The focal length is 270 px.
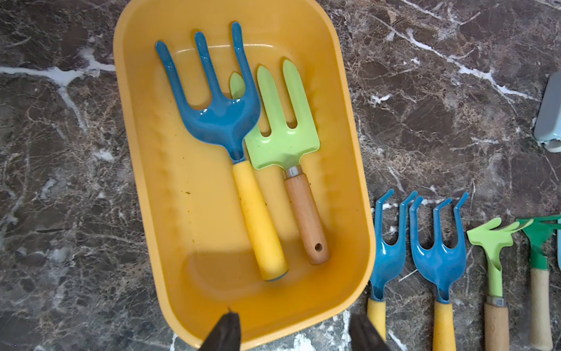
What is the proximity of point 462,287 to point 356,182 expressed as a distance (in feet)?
0.728

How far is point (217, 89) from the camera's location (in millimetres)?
245

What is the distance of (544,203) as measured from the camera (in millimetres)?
357

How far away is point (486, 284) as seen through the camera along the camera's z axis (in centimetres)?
32.4

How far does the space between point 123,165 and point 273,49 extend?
169 mm

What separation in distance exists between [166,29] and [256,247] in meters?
0.183

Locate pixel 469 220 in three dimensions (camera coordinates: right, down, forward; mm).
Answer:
(237, 52, 322)

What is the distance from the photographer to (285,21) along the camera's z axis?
0.237 metres

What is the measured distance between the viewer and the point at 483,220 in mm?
327

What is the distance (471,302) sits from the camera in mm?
317

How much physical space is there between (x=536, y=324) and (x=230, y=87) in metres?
0.449

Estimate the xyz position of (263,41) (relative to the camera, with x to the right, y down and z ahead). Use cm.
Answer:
(-1.6, -12.1, 26.3)

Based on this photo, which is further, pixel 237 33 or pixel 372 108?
pixel 372 108

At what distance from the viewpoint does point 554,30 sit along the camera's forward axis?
14.87 inches

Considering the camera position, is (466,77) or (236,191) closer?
(236,191)

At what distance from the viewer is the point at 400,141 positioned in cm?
30.2

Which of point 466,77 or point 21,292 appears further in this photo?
point 466,77

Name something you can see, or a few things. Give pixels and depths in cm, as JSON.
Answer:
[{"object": "yellow handle", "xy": [260, 219], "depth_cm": 23.8}, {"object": "yellow-orange plastic storage box", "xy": [184, 203], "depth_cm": 24.2}, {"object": "wooden handle", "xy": [306, 213], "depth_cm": 24.7}]
